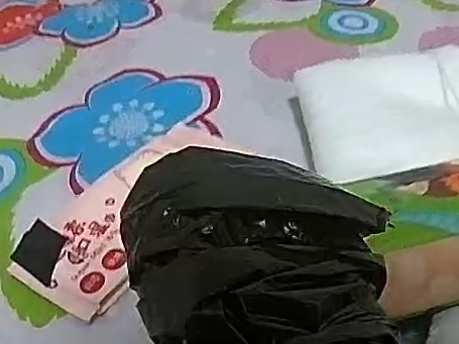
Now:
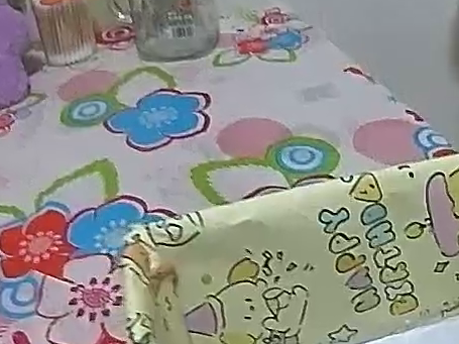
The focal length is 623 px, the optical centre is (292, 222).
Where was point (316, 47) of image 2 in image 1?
out of view
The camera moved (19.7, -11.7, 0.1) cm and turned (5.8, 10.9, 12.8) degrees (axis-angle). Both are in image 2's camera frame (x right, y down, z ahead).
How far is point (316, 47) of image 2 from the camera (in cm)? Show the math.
Match in image 1: out of view, so can't triangulate
Depth ~ 55.4 cm
